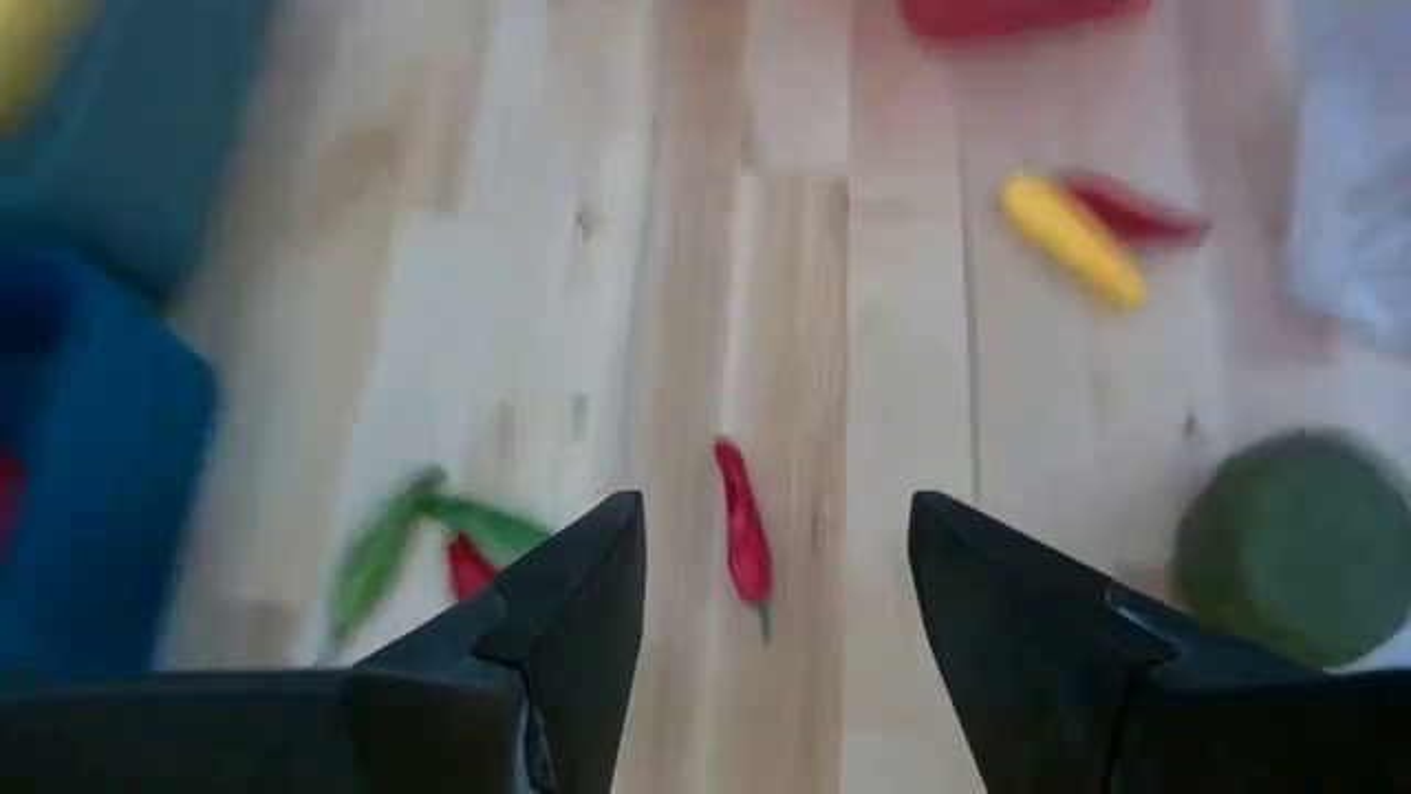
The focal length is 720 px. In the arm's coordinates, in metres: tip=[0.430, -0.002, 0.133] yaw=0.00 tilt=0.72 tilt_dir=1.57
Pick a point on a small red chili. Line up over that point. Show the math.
Small red chili: pixel (741, 526)
Where the gripper would land: (746, 610)
Gap right in the picture ~ -0.002 m
Gap up in the picture ~ 0.025 m
Picture right, in the arm's axes = (cos(yaw), sin(yaw)) = (cos(0.00), sin(0.00)) = (1.000, 0.000)
Picture up, in the arm's axes = (-sin(yaw), cos(yaw)) = (0.000, 1.000)
Move = gap right * picture right + gap up * picture up = -0.002 * (1.000, 0.000) + 0.025 * (0.000, 1.000) = (-0.002, 0.025) m
New position = tip + move = (0.430, -0.002) + (-0.002, 0.025) = (0.428, 0.023) m
Distance to move = sqrt((-0.002)**2 + 0.025**2) = 0.025 m
Already lined up (within 0.02 m)? 0.025 >= 0.02, so no
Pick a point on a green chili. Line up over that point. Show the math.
Green chili: pixel (380, 552)
Where the gripper would land: (746, 610)
Gap right in the picture ~ -0.121 m
Gap up in the picture ~ 0.018 m
Picture right, in the arm's axes = (cos(yaw), sin(yaw)) = (cos(0.00), sin(0.00)) = (1.000, 0.000)
Picture up, in the arm's axes = (-sin(yaw), cos(yaw)) = (0.000, 1.000)
Move = gap right * picture right + gap up * picture up = -0.121 * (1.000, 0.000) + 0.018 * (0.000, 1.000) = (-0.121, 0.018) m
New position = tip + move = (0.430, -0.002) + (-0.121, 0.018) = (0.309, 0.016) m
Distance to move = sqrt((-0.121)**2 + 0.018**2) = 0.122 m
Already lined up (within 0.02 m)? 0.122 >= 0.02, so no
